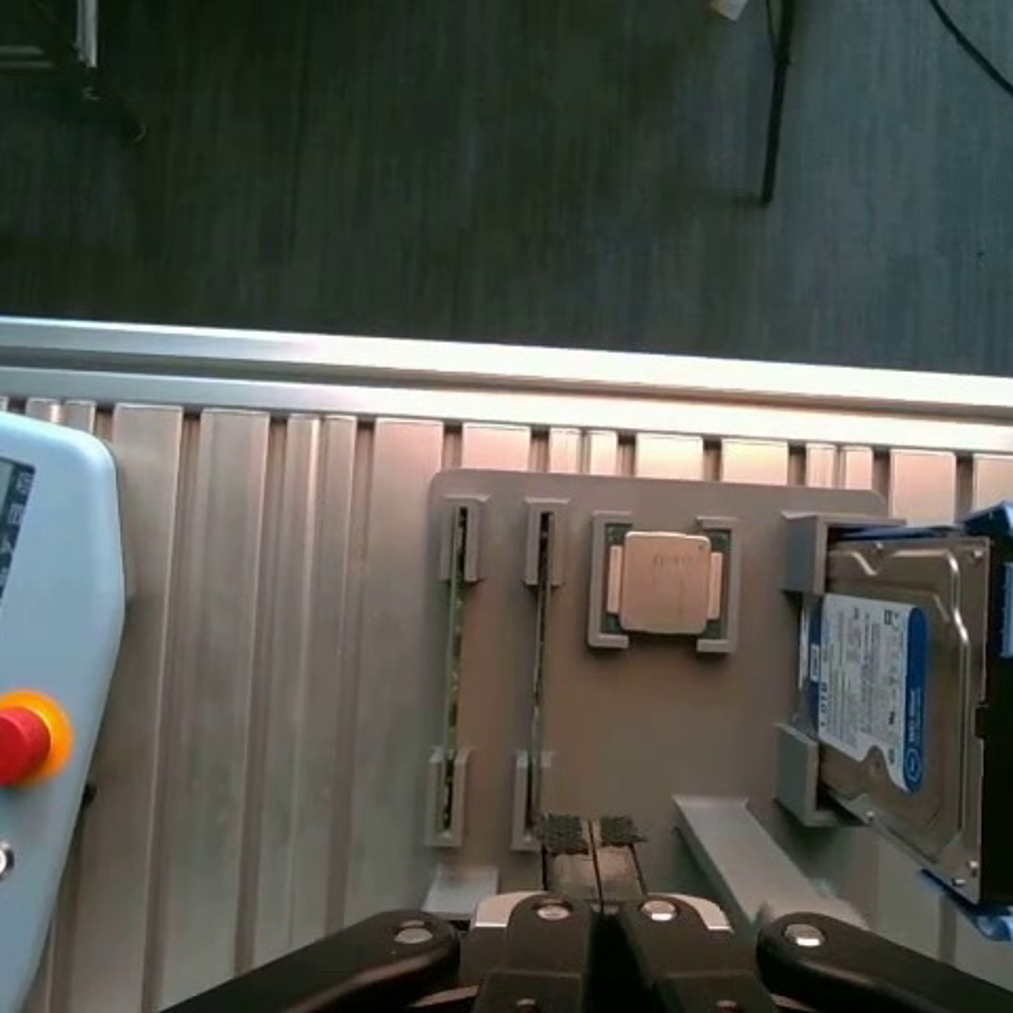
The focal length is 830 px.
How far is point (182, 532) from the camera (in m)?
0.376
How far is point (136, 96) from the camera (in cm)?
122.6
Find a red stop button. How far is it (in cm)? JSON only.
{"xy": [5, 743], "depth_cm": 31.2}
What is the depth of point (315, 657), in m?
0.375
